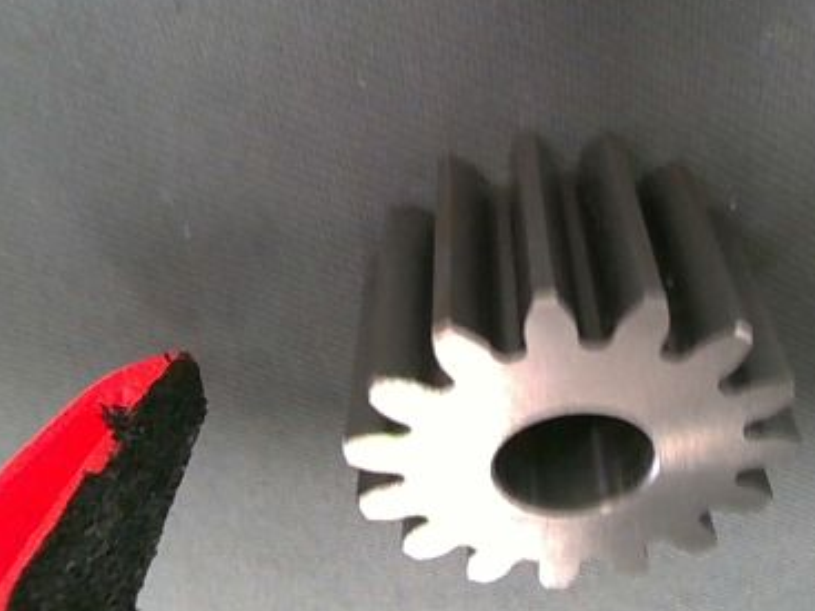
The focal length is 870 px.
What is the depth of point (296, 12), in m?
0.08
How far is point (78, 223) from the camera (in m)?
0.09
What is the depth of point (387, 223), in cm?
9.1
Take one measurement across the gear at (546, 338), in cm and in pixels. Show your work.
Real span ≈ 4.1 cm
Opposite edges: (504, 180), (608, 564)
Span in the image = √((608 − 504)² + (564 − 180)²) = 398 px
